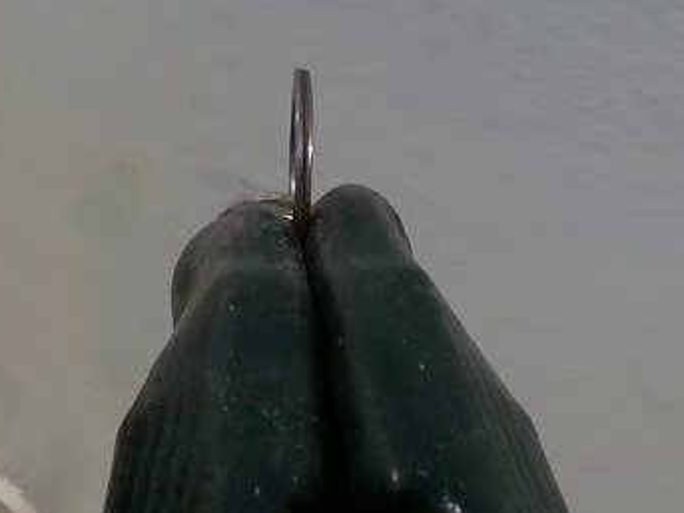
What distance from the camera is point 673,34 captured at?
214 millimetres

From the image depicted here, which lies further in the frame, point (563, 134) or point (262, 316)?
point (563, 134)

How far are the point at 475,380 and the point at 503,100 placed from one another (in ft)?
0.66

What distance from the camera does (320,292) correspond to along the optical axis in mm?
76

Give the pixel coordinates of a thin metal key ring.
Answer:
(304, 138)

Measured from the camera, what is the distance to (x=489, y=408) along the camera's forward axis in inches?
2.55

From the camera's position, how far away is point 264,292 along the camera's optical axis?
70 millimetres

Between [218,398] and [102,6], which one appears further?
[102,6]

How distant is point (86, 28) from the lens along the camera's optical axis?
0.37 meters

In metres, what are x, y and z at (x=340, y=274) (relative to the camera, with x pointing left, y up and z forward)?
(0.000, -0.002, 0.076)

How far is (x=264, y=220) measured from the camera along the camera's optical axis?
0.288 feet

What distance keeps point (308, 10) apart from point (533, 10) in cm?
8.6

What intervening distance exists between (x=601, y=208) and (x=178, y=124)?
0.637 feet

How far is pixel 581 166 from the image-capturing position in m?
0.25

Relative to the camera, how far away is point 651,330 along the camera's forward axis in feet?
0.87

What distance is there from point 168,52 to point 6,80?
0.510 feet

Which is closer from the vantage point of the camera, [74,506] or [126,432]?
[126,432]

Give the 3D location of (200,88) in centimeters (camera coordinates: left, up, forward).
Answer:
(6.2, 7.3, 34.1)
